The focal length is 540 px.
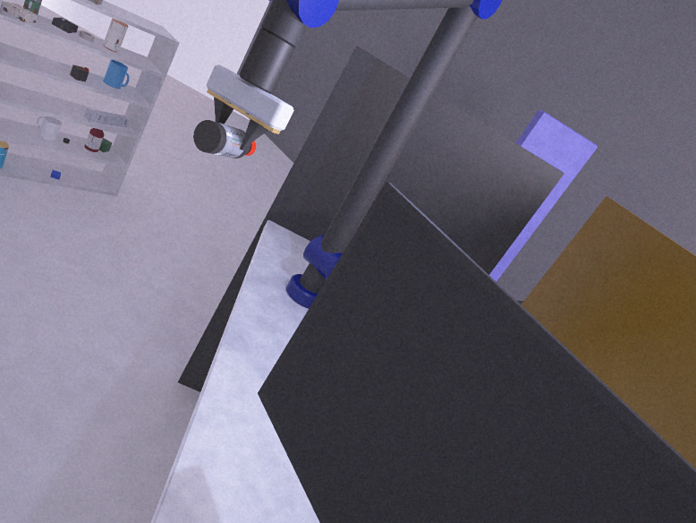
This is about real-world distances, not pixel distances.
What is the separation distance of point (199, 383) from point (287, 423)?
1.24 meters

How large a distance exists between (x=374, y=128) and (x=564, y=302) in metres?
0.72

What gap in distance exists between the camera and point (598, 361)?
1.28m

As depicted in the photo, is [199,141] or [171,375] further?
[171,375]

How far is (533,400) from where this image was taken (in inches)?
16.97

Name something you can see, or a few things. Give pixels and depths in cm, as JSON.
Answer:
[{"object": "bottle", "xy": [221, 140], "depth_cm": 75.2}]

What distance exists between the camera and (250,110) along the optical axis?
770 mm

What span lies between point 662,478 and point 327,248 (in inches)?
35.38

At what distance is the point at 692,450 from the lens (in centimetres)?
97.0

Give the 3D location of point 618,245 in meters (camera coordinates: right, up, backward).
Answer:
(0.711, 0.041, -1.416)

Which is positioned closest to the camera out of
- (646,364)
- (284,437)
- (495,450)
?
(495,450)

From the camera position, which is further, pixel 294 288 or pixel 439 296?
pixel 294 288

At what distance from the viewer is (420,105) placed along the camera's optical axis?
1060 mm

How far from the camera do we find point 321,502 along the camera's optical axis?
591 mm

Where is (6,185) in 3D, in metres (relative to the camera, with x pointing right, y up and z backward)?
(-1.408, 0.312, -2.239)

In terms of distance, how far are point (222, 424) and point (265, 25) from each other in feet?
1.89

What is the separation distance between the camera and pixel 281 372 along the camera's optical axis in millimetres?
681

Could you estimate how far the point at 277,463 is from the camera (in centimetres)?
80.1
